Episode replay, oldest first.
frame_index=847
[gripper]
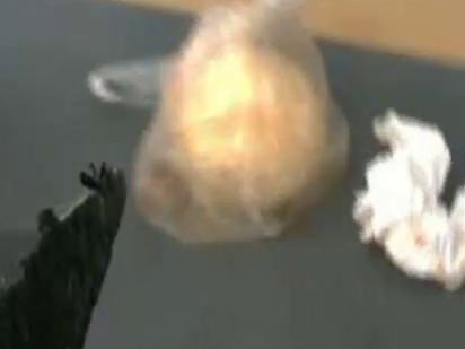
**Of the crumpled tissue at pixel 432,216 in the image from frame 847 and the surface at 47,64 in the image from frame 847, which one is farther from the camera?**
surface at 47,64 in the image from frame 847

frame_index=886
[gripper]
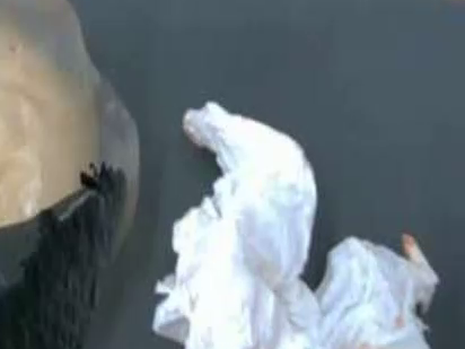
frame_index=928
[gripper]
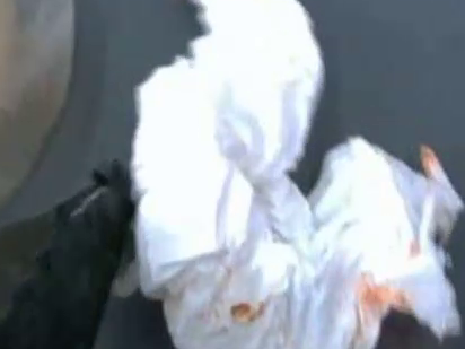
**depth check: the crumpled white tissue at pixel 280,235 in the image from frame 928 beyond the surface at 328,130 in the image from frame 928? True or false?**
False.

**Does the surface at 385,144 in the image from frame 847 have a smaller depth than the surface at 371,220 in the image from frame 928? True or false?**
False.

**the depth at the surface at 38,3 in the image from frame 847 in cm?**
46

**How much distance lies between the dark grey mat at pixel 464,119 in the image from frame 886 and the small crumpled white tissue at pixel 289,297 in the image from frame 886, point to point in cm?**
10

